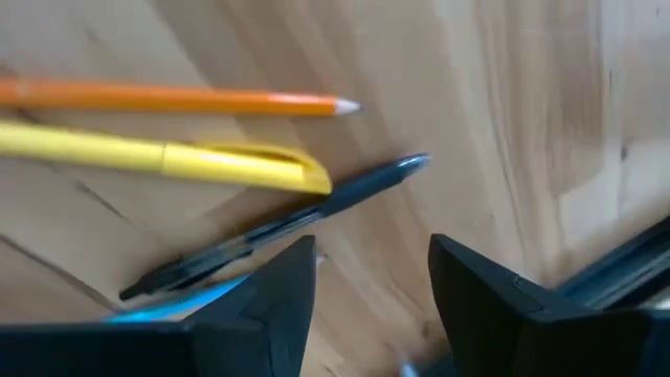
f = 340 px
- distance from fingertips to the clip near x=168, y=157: 7.6 centimeters
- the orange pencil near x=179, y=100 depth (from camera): 11.3 centimeters
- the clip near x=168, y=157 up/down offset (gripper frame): up by 2.5 centimeters
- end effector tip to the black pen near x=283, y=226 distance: 5.3 centimeters
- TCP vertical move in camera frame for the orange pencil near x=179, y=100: up
